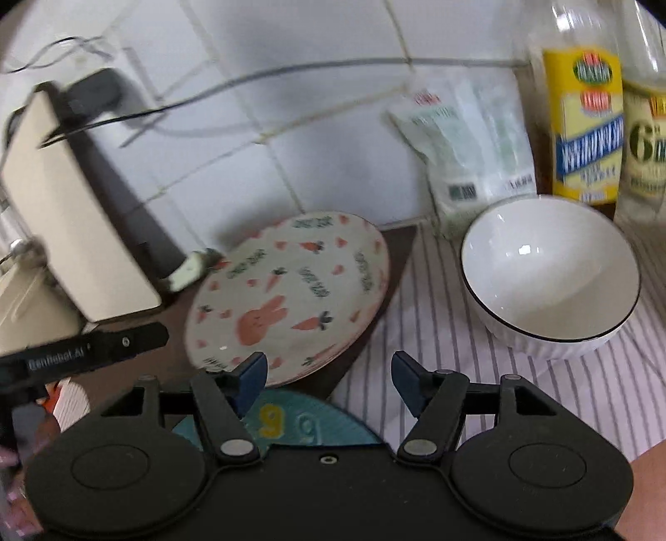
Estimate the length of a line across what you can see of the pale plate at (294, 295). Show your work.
Actual size ≈ 19.0 cm
Opposite edges: (204, 367), (377, 230)
Size in the image = √((377 − 204)² + (367 − 230)²) = 221 px
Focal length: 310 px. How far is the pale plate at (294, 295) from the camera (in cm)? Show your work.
Distance = focal length × actual size / size in the image = 310 × 19.0 / 221 = 26.7 cm
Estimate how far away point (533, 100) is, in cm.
17.9
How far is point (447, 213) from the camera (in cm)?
24.7
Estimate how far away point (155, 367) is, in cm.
30.8
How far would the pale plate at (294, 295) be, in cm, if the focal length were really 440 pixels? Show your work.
Distance = focal length × actual size / size in the image = 440 × 19.0 / 221 = 37.8 cm
